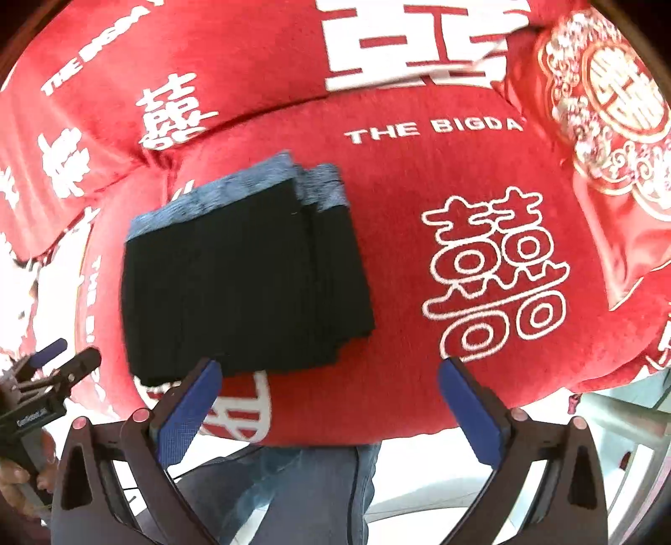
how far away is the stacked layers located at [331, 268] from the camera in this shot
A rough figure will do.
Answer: 202 mm.
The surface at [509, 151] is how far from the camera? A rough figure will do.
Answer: 240 mm.
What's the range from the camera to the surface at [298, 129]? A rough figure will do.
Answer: 321 mm.
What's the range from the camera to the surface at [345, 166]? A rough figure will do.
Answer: 284 mm.
